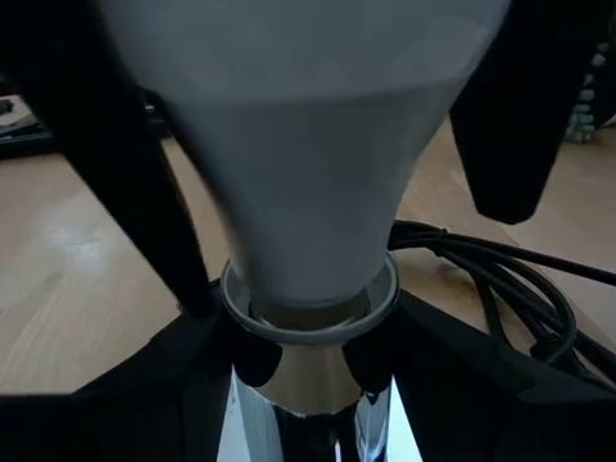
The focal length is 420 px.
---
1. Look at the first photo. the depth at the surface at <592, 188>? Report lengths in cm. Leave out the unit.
29.4
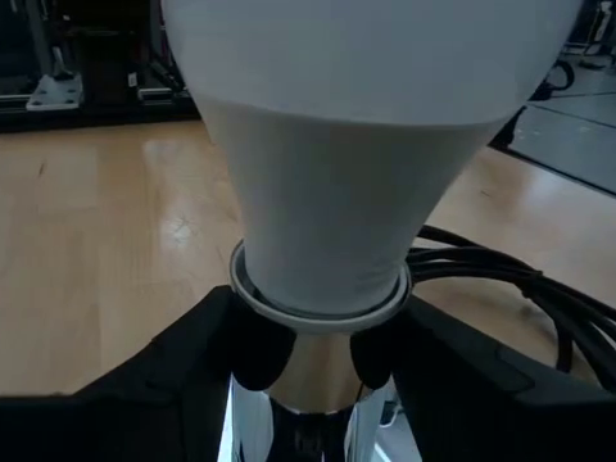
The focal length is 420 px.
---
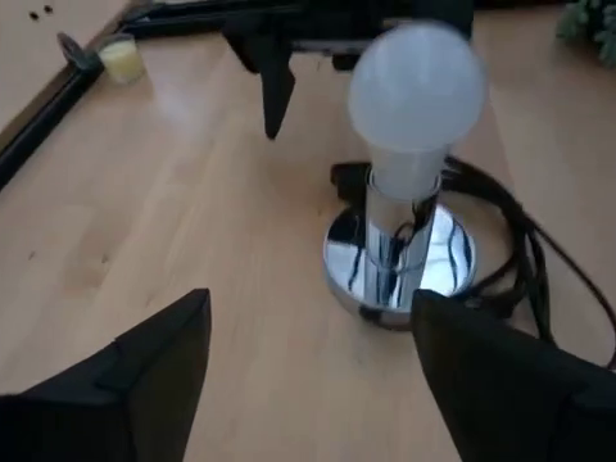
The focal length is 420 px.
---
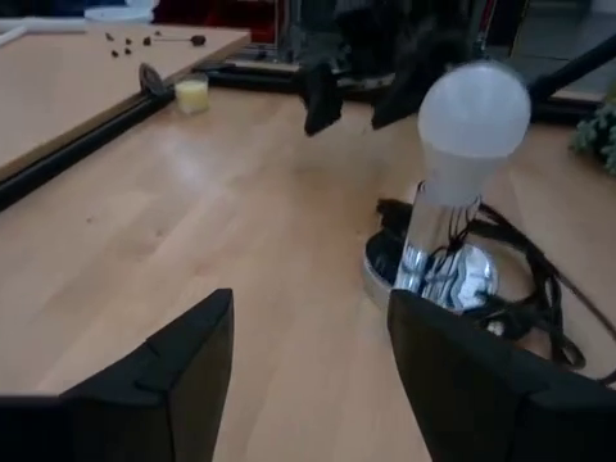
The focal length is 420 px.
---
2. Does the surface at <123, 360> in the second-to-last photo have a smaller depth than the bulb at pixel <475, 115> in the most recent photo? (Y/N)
Y
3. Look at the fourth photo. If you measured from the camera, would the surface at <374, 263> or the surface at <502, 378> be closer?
surface at <502, 378>
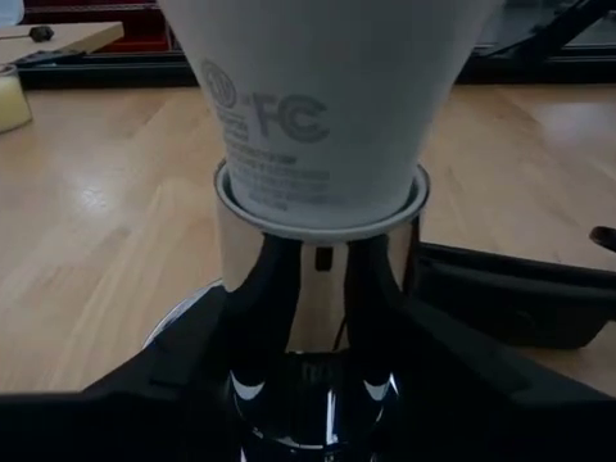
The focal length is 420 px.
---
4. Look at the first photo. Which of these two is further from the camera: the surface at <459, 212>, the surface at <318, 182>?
surface at <459, 212>
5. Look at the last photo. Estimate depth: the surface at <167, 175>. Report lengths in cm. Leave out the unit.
24.6
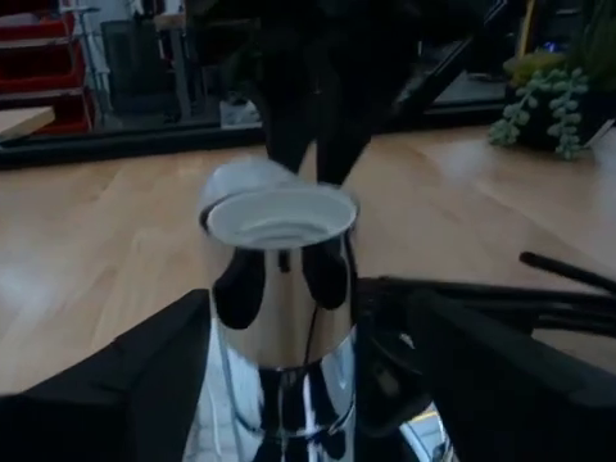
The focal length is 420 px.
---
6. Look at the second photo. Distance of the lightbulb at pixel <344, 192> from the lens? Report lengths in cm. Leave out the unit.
6.2
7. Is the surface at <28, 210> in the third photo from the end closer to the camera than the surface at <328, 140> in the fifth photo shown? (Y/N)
N
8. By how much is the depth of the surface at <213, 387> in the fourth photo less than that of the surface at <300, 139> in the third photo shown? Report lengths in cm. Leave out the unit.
32.2
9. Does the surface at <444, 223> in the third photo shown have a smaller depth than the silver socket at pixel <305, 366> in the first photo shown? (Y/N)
N
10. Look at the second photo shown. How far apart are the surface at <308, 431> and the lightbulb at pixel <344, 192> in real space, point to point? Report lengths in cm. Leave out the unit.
5.9
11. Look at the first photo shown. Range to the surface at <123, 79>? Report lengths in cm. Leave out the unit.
6.0
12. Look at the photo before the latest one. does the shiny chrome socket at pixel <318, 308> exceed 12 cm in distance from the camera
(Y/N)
N
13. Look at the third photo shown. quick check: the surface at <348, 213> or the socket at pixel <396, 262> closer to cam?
socket at pixel <396, 262>
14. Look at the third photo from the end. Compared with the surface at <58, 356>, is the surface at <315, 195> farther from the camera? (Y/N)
Y
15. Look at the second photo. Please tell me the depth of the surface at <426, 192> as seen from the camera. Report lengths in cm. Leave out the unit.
6.6
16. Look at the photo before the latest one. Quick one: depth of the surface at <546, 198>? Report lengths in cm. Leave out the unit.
23.6
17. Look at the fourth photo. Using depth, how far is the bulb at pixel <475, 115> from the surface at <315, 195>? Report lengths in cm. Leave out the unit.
20.8
